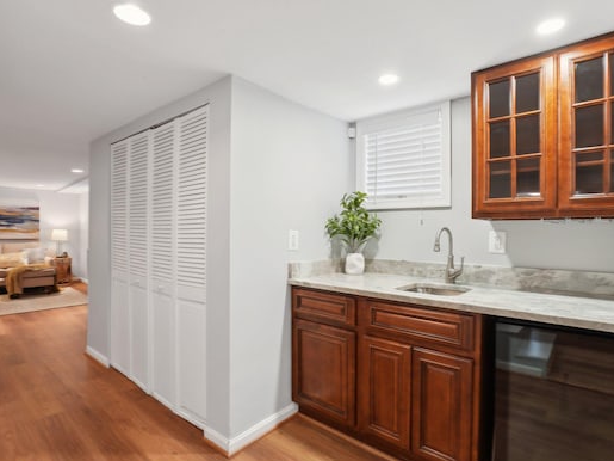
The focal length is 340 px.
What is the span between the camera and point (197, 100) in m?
2.31

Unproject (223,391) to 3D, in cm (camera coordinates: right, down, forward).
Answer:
(-50, 96, 206)

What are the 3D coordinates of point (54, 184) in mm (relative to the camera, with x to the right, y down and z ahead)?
(-5069, -918, 7138)

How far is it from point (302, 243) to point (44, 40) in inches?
69.6

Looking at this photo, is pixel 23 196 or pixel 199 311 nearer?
pixel 199 311

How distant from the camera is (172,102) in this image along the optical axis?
8.32 feet

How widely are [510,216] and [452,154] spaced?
77 centimetres

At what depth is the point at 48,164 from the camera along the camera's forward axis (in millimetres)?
4969

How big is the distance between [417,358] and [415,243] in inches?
39.5

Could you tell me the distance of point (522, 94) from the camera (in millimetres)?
1754

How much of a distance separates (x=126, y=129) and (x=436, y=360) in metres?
3.03

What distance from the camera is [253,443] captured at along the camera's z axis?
2.10 meters

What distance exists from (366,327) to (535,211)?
3.57ft

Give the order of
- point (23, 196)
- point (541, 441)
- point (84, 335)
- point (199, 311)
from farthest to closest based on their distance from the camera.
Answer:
point (23, 196) → point (84, 335) → point (199, 311) → point (541, 441)

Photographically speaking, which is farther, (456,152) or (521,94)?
(456,152)

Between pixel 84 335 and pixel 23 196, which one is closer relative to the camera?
pixel 84 335

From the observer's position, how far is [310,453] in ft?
6.57

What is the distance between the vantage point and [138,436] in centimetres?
220

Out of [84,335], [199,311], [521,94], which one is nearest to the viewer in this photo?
[521,94]

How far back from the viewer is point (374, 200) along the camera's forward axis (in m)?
2.77

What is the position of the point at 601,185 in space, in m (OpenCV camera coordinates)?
(1.36, -0.21, 1.52)

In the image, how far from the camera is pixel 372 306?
197cm

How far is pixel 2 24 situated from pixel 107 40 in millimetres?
410
